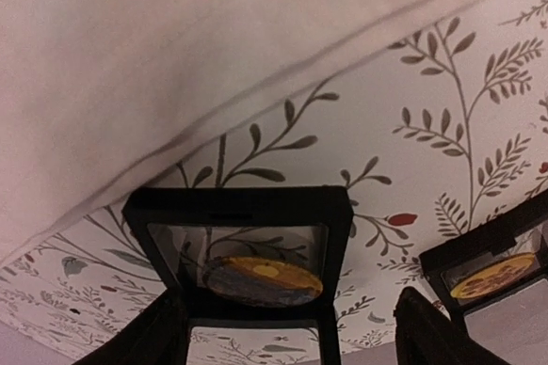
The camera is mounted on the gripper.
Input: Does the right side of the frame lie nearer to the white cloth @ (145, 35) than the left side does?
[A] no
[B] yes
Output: [A] no
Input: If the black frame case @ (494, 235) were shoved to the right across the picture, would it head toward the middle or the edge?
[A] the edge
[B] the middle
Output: [A] the edge
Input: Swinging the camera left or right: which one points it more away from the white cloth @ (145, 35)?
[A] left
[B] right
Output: [B] right
